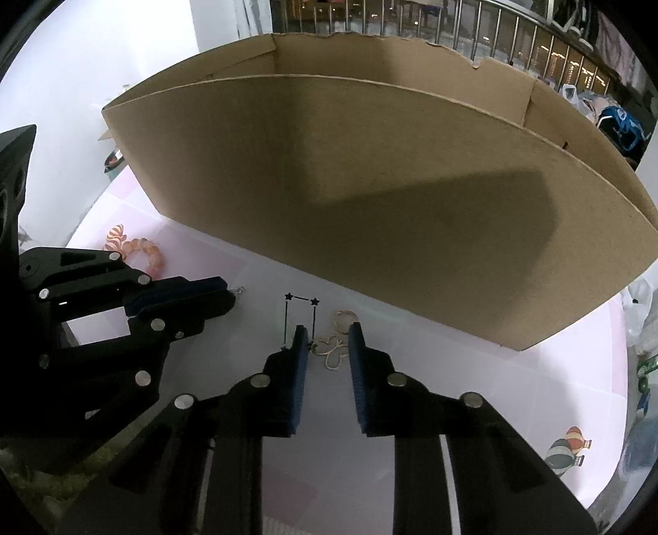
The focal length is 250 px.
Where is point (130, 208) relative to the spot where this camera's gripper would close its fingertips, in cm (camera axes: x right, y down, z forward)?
(-19.2, -9.9, 5.8)

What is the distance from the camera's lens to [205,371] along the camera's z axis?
4.43 inches

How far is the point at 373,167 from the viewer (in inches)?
2.43

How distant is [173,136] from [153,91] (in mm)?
100

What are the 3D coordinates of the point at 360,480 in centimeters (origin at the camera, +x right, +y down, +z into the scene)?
(1.5, 9.3, 8.4)

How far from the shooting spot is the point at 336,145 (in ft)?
0.198

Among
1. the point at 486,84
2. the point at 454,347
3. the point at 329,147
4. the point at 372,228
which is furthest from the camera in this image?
the point at 486,84

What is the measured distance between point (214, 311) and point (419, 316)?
105 millimetres

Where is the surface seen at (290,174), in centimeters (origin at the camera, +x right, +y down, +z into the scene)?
(-1.2, -3.2, 7.8)

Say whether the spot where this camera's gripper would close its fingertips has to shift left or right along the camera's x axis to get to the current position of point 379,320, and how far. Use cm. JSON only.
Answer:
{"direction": "right", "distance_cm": 2.6}

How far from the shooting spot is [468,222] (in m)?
0.062

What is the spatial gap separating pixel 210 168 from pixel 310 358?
97 millimetres

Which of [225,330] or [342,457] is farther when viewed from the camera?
[225,330]

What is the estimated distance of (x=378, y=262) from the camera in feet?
0.327

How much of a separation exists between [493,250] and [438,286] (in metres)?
0.032

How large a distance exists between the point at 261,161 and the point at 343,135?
0.108ft

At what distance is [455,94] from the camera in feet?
0.552

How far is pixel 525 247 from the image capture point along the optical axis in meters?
0.057

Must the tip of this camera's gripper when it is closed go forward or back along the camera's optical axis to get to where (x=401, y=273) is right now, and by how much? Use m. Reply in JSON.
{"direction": "back", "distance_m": 0.030}

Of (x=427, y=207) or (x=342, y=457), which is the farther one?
(x=342, y=457)

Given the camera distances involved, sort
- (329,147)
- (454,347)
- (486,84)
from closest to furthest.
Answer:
1. (329,147)
2. (454,347)
3. (486,84)

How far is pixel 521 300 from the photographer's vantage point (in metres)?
0.075

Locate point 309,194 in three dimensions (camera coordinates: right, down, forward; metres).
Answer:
(-0.006, -0.026, 0.082)

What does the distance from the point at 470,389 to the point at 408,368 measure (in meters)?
0.036

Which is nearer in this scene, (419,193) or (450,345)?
(419,193)

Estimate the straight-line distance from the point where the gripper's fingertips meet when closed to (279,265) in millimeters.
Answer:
51

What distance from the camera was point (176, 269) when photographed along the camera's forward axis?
0.146m
